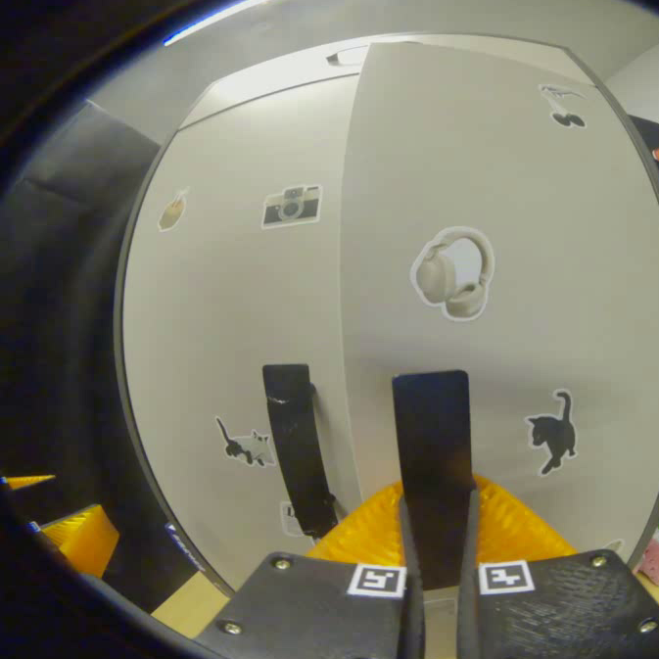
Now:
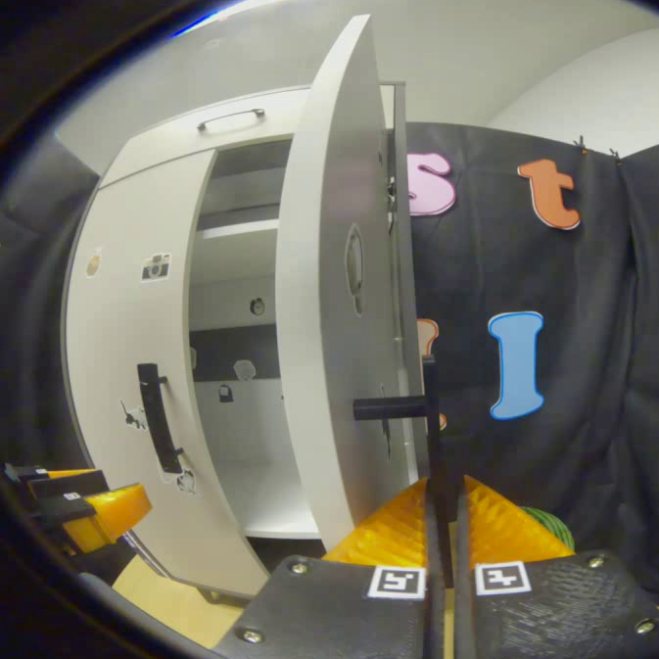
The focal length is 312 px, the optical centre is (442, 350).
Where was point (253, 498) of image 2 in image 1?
hidden
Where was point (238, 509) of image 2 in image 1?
hidden
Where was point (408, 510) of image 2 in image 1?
on the gripper
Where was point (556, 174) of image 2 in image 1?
out of view
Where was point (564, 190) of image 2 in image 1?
out of view
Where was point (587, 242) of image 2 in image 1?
out of view
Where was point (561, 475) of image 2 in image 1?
out of view
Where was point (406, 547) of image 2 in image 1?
on the gripper
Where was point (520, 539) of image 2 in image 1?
on the gripper
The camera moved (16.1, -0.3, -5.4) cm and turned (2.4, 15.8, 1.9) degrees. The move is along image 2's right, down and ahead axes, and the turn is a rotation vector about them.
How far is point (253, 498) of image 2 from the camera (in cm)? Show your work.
Same point in image 1: hidden, so can't triangulate
Depth by eye: about 41.1 cm
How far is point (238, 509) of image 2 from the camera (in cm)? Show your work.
Same point in image 1: hidden, so can't triangulate
Depth by eye: about 36.6 cm
